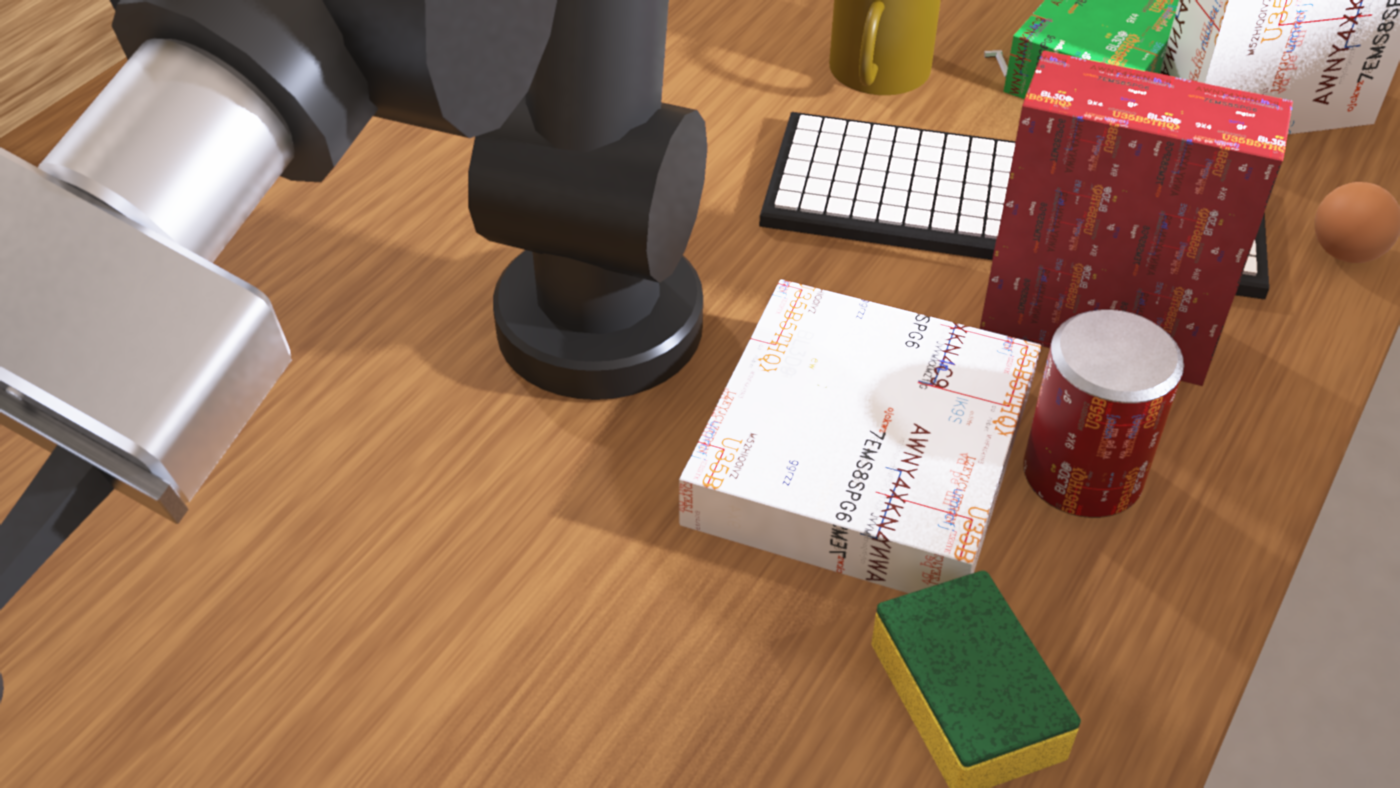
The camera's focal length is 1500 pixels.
**Question:** Check if the mug located at (x=883, y=44) is closer to camera than the box located at (x=1132, y=202).
**Answer:** Nope

**Question:** Would you say the sponge located at (x=973, y=682) or the spot at (x=1278, y=487) is farther from the camera?
**Answer:** The spot at (x=1278, y=487)

**Question:** How far from the camera would you say the spot at (x=894, y=117) is? Roughly is fine.
**Answer:** ~119 cm

**Question:** How far off is the spot at (x=1170, y=3) from whoever took this picture? Roughly is fine.
**Answer:** ~120 cm

**Question:** What's the distance to the spot at (x=842, y=273) from the camera position? Roughly is fine.
**Answer:** ~106 cm

